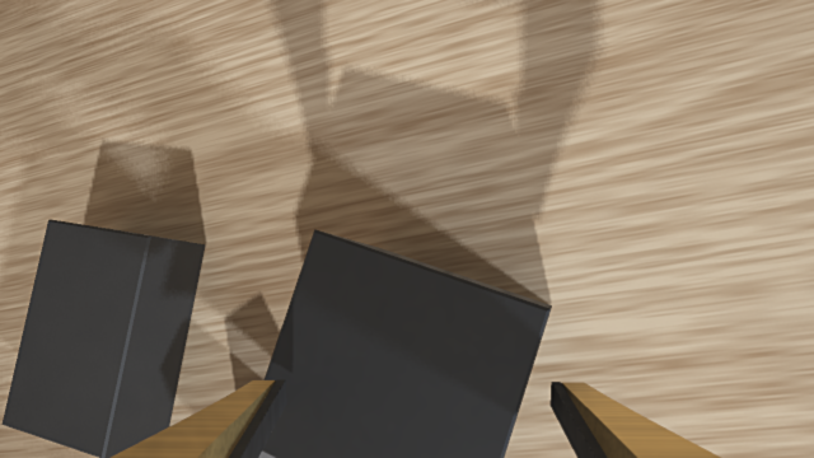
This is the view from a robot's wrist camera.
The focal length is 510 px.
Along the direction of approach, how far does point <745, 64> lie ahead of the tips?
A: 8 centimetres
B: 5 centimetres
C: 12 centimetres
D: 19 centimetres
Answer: B
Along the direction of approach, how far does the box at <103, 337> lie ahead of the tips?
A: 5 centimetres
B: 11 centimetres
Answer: A
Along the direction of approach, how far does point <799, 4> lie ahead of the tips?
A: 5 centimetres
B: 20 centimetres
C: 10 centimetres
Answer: A
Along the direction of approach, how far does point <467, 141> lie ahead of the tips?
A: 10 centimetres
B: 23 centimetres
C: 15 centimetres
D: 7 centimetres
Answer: D
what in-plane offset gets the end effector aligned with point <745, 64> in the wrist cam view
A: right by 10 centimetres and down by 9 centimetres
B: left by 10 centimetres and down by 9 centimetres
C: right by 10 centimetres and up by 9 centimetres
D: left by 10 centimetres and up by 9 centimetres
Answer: C
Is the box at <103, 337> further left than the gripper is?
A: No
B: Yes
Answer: B
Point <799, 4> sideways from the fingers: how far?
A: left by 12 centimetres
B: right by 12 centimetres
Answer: B
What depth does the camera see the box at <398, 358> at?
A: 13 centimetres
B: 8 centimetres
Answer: A
